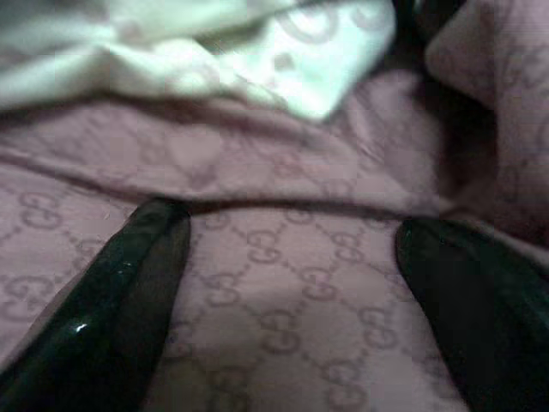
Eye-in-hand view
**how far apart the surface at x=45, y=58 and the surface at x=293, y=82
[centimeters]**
6.2 cm

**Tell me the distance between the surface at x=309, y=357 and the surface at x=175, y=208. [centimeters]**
4.9 cm

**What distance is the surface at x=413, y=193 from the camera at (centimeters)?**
9.9 cm

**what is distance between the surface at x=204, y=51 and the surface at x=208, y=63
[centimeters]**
0.4 cm

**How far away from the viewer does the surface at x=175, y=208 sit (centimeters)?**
9.0 cm

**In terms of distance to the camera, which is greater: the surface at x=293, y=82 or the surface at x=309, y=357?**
The surface at x=293, y=82

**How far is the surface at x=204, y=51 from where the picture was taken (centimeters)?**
9.1 cm

